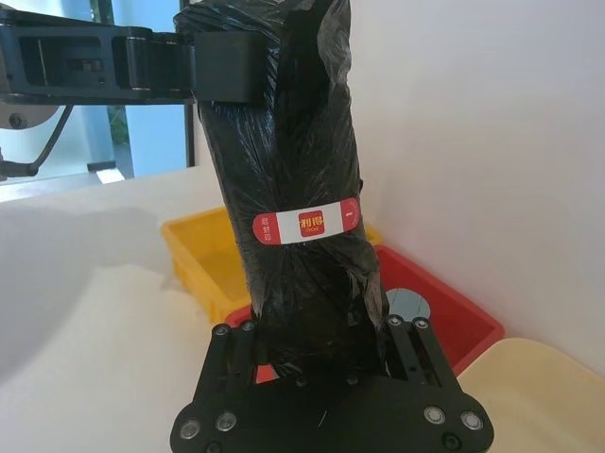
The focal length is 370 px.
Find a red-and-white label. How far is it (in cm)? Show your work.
Position in the image: (290, 226)
Endpoints: (255, 232), (359, 214)
Apparent size = sqrt((359 - 255)^2 + (232 - 214)^2) = 106 px
Physical size ≈ 3.5 cm
Depth = focal length * physical size / apparent size = 370 * 3.5 / 106 = 12.2 cm
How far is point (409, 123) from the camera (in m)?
0.44
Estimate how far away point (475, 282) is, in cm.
42.9
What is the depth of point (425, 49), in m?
0.40
